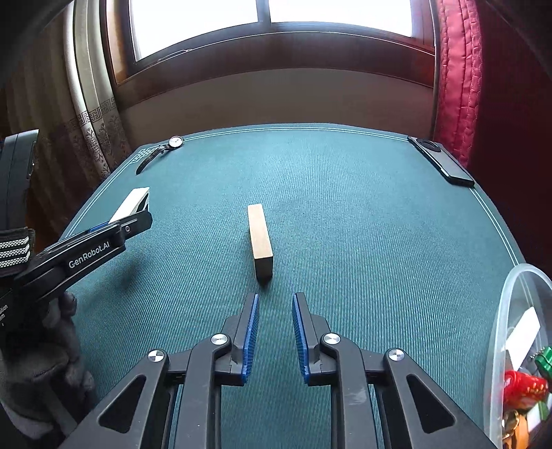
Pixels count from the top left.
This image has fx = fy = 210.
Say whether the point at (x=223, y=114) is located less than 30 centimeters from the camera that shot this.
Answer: Nope.
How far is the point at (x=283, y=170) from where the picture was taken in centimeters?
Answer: 27.0 centimeters.
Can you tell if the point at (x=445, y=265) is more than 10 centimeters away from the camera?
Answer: Yep.
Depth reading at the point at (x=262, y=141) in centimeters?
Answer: 34.3 centimeters.
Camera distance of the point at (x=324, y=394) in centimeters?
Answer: 10.9 centimeters.
